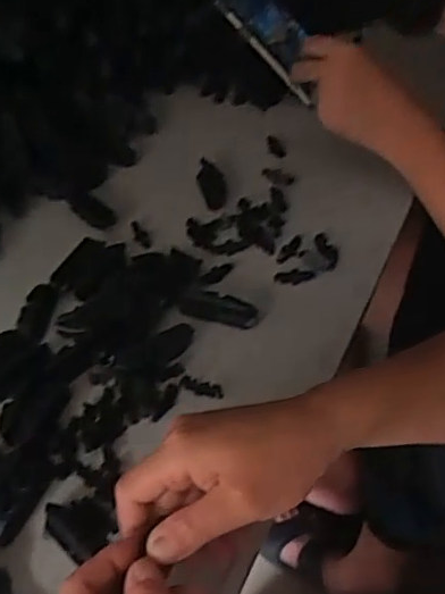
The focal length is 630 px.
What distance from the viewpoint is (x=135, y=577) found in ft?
1.026

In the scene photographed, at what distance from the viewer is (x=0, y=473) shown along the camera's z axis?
17.02 inches

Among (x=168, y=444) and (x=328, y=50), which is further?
(x=328, y=50)

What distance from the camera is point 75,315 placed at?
53.9 centimetres

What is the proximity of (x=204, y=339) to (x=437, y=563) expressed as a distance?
0.402 m

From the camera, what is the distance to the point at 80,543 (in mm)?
393

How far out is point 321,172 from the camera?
0.698m

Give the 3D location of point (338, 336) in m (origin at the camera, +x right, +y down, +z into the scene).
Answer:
(0.095, 0.036, 0.533)

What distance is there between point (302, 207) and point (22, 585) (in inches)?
17.26

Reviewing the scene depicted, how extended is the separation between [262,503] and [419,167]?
44.9 centimetres

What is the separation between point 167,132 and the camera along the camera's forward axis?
0.769m

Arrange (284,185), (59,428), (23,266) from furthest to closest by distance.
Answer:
(284,185) → (23,266) → (59,428)

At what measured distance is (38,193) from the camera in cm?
68.1

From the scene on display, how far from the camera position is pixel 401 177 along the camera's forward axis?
26.55 inches

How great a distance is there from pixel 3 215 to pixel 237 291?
0.896 ft

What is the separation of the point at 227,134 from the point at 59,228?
23.0 cm

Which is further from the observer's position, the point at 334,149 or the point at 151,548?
the point at 334,149

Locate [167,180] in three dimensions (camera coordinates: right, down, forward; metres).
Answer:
(-0.061, -0.119, 0.706)

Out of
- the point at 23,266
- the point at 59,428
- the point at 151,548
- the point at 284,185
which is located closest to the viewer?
the point at 151,548

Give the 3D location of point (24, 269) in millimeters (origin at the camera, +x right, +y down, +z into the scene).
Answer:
(-194, -24, 617)

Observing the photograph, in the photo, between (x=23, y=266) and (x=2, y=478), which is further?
(x=23, y=266)

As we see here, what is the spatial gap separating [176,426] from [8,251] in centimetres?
35.3

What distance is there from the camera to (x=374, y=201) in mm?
652
